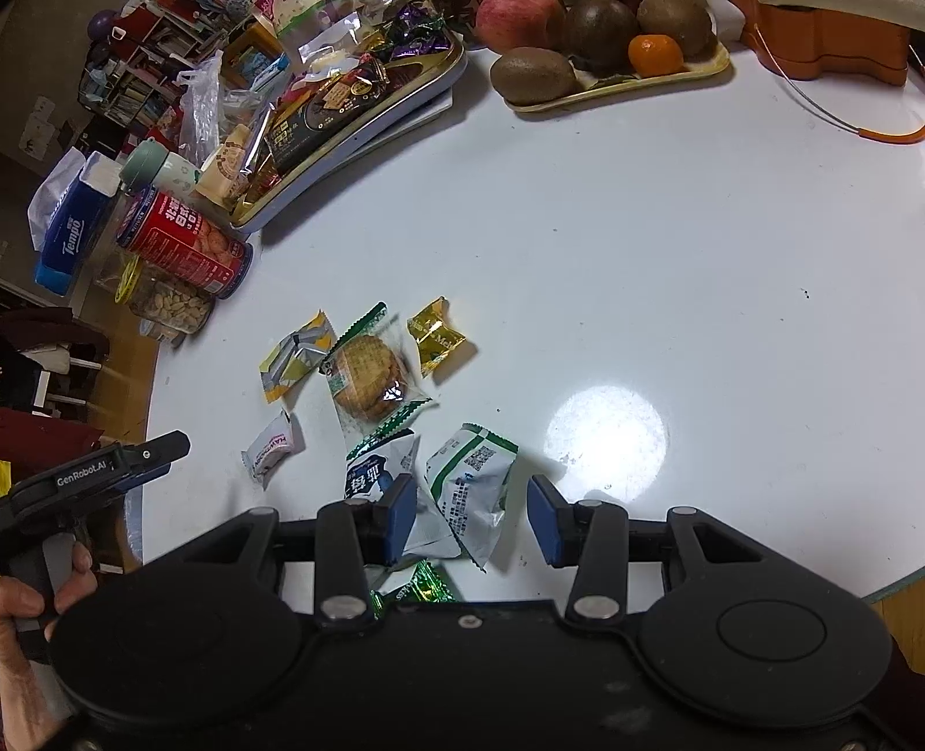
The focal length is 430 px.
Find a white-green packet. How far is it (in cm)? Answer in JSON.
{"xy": [467, 475], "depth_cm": 19.6}
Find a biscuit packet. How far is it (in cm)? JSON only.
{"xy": [377, 397], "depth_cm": 26.0}
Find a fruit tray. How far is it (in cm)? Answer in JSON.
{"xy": [698, 69], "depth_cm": 23.3}
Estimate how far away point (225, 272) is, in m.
0.420
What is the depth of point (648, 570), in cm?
17.1
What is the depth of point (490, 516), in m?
0.197
